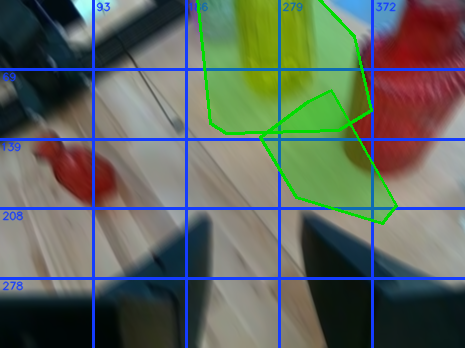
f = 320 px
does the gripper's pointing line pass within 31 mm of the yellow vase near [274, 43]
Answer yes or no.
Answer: No.
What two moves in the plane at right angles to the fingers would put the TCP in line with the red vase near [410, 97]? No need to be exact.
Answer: Getting the TCP in line with the red vase near [410, 97] takes 83 mm right and 36 mm up.
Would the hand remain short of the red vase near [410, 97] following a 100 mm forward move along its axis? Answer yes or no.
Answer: No.
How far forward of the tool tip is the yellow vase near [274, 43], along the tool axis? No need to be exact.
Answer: The forward distance from the fingertips along the gripper's axis to the yellow vase near [274, 43] is 156 mm.
